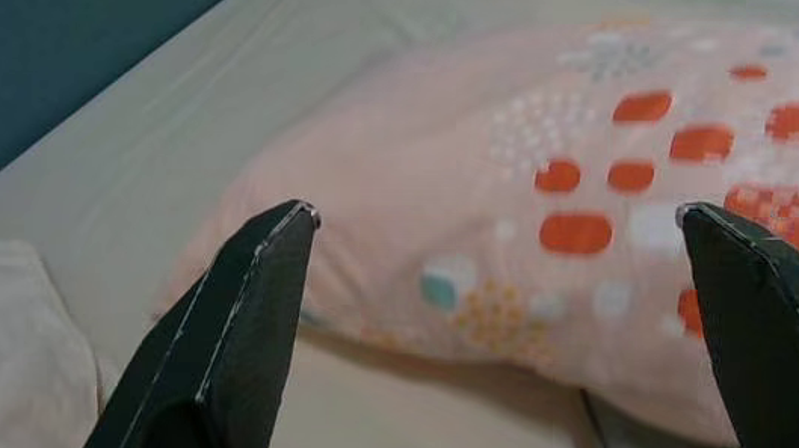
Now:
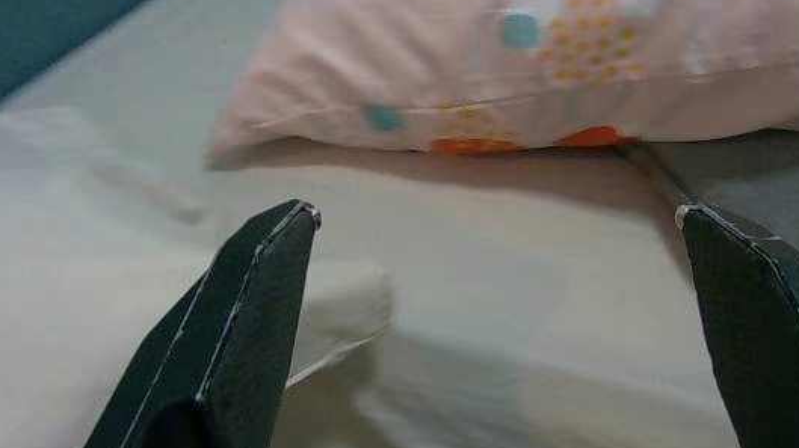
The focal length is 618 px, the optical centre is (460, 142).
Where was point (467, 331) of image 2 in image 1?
out of view
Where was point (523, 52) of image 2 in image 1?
[440, 311]
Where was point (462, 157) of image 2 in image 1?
[396, 350]
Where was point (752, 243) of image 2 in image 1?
on the gripper
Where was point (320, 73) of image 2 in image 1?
hidden
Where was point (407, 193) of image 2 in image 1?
[336, 393]
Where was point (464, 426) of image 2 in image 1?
out of view
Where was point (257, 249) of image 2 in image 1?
on the gripper
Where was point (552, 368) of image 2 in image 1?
out of view
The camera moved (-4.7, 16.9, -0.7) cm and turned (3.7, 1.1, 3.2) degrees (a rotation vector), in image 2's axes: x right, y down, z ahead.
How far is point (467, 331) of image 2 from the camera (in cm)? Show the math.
In image 1: out of view, so can't triangulate
Depth by eye ≈ 33.7 cm
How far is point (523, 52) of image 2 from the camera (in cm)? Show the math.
In image 1: (440, 311)
Lens distortion: small
With the camera's turn undone = (440, 311) rotated by (-3.7, -1.1, -3.2) degrees = (438, 356)
Parallax in y = 356 − 52 = 304 px
Pixels from centre = 356 − 142 = 214 px
Depth = (focal length × move down − pixels from centre × move ahead) ÷ parallax = (618 × 16.9 − 214 × (-0.7)) ÷ 304 = (10444.2 − (-149.8)) ÷ 304 = 10594 ÷ 304 = 34.8 cm
